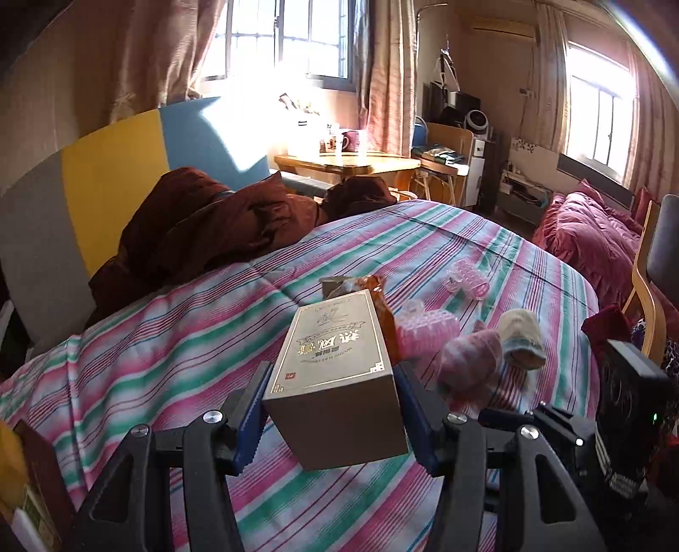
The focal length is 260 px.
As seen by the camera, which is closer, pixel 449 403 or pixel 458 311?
pixel 449 403

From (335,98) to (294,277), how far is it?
1405 millimetres

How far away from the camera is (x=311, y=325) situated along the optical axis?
136 millimetres

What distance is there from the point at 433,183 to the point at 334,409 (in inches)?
83.23

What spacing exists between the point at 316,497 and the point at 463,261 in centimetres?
35.4

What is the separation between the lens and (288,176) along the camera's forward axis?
87.0 cm

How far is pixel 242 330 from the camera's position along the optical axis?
0.28m

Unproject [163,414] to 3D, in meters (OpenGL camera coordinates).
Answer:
(-0.154, -0.105, -0.181)

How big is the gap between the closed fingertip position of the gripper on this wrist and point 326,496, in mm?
109

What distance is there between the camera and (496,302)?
321 millimetres

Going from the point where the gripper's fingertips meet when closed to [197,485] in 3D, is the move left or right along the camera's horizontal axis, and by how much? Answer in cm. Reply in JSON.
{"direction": "left", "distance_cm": 3.4}

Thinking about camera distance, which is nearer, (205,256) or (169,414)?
(169,414)

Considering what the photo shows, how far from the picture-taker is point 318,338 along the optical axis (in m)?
0.12

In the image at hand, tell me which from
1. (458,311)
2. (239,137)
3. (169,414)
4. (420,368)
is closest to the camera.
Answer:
(169,414)

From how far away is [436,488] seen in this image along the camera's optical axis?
14.7cm

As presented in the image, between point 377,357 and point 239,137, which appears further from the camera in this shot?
point 239,137

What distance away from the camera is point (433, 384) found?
225 millimetres

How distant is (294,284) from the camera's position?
347mm

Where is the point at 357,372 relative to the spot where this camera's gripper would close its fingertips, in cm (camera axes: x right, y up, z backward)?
(0.9, 0.7, 3.8)

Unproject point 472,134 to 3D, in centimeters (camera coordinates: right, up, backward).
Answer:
(109.9, 129.4, -156.3)

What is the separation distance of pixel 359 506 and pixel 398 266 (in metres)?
0.33

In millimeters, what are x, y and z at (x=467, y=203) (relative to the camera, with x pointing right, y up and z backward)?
(1157, 811, -1947)

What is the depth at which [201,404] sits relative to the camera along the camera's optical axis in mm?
201

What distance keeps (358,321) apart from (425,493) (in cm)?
14.6

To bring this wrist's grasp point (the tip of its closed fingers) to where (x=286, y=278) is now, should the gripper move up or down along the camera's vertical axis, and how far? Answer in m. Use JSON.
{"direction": "up", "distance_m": 0.060}

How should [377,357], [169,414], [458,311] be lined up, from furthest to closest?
1. [458,311]
2. [169,414]
3. [377,357]

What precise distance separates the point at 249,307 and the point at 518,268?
0.47m
